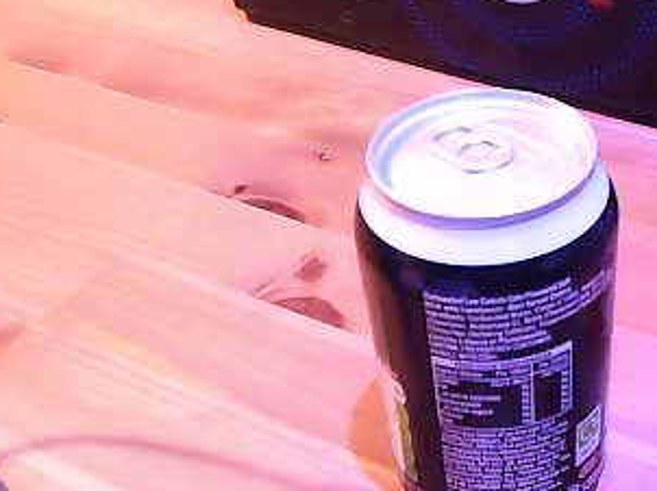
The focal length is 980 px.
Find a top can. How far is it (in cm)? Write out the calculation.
Position in the image: (477, 157)
Edge pixels: (366, 156), (597, 156)
Size in the image = 597 - 366 = 231 px
Actual size ~ 5.4 cm
Distance = focal length * actual size / size in the image = 980 * 5.4 / 231 = 22.9 cm
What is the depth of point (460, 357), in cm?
23.3
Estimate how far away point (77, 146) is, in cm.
46.0
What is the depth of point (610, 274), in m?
0.237
